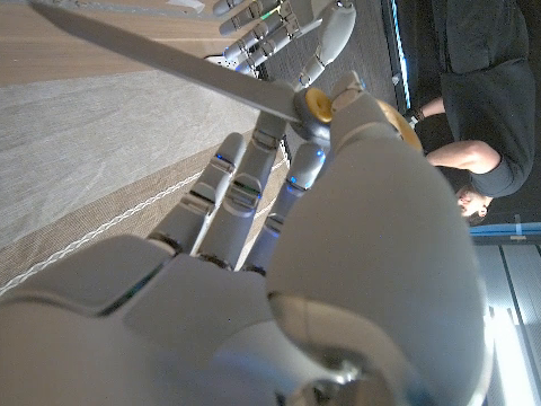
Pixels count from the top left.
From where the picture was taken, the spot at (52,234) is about 0.508 meters away.
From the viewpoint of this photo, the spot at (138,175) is 0.642 meters away.
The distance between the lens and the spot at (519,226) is 1.633 meters.
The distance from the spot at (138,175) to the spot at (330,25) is 0.534 meters.
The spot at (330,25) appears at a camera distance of 0.313 meters.
